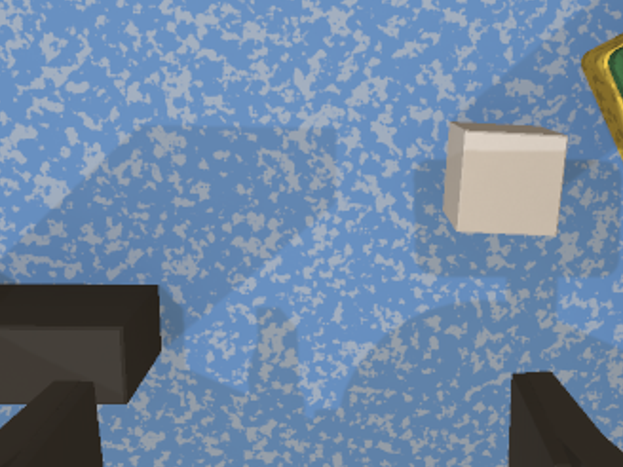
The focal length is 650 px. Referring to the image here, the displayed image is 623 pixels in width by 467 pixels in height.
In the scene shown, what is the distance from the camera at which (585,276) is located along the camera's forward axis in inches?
7.77

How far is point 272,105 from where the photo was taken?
0.622 feet

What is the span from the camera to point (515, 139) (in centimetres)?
16.1

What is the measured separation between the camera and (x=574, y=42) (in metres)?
0.180

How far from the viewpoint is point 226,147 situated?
19.3 centimetres

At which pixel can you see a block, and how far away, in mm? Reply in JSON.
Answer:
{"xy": [504, 179], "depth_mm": 164}

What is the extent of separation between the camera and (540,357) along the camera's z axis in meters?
0.205

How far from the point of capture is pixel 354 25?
0.182 metres
